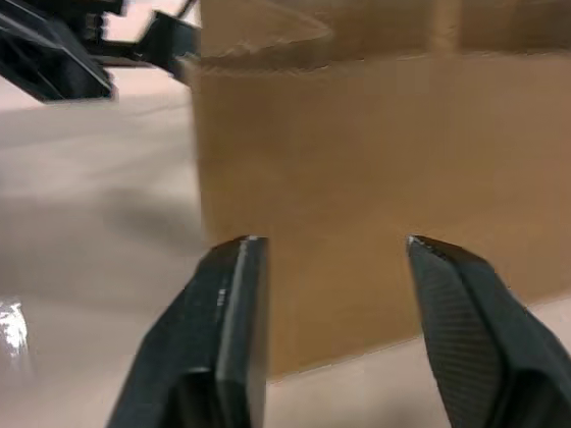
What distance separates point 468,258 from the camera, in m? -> 0.077
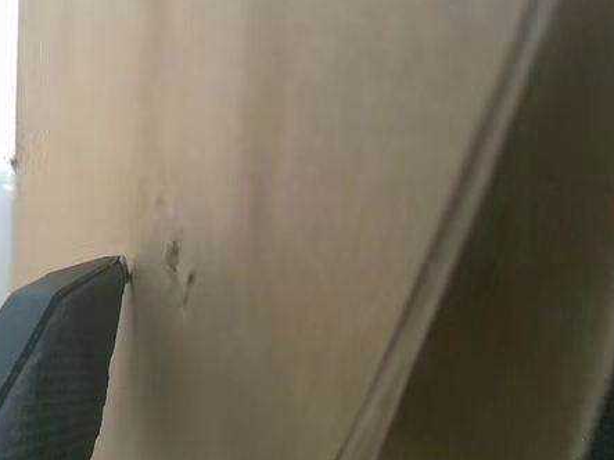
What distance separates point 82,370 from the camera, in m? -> 0.073
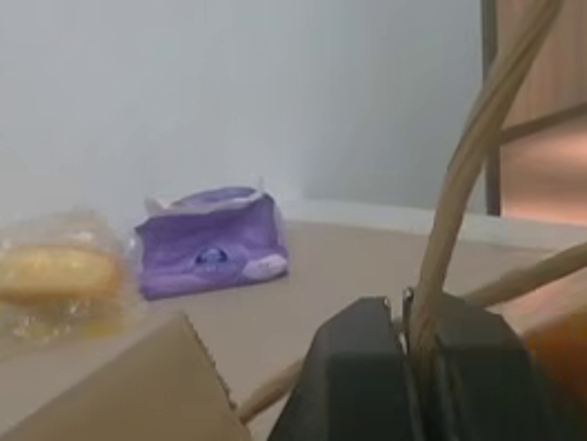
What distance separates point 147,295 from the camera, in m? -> 0.701
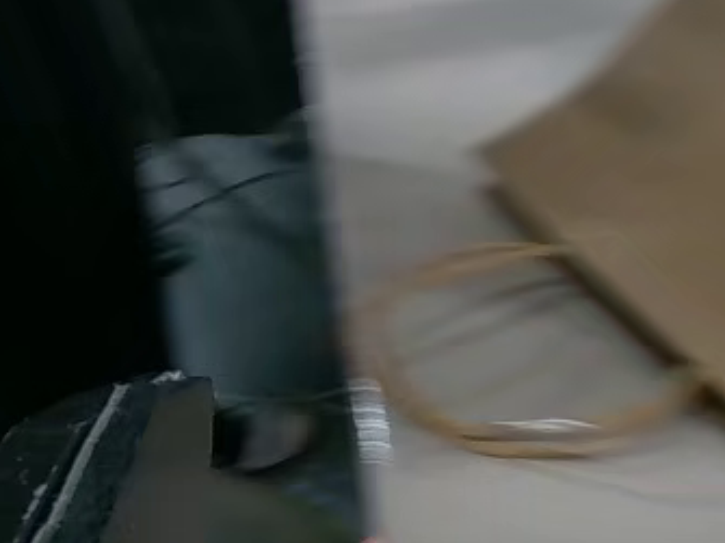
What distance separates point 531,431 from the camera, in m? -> 0.269
